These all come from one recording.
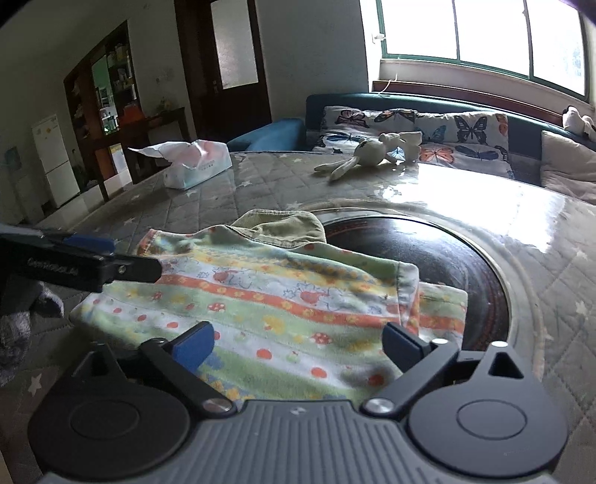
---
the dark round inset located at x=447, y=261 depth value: 9.8 in.
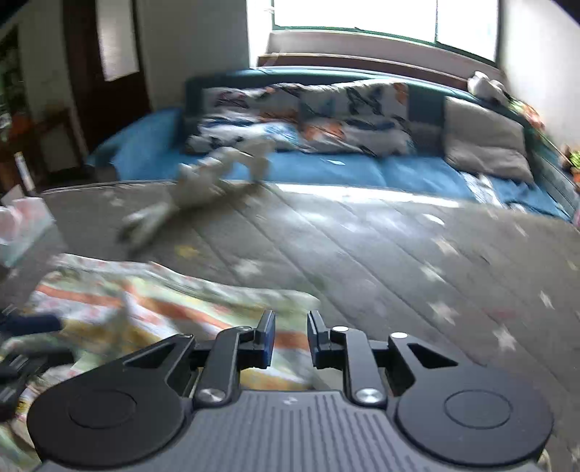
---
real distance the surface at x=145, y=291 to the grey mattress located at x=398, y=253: 9.6 in.
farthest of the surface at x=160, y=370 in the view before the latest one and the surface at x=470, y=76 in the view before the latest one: The surface at x=470, y=76 in the view before the latest one.
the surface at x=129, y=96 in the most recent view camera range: 65.8 in.
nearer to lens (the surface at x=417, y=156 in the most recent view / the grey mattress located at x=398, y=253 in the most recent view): The grey mattress located at x=398, y=253 in the most recent view.
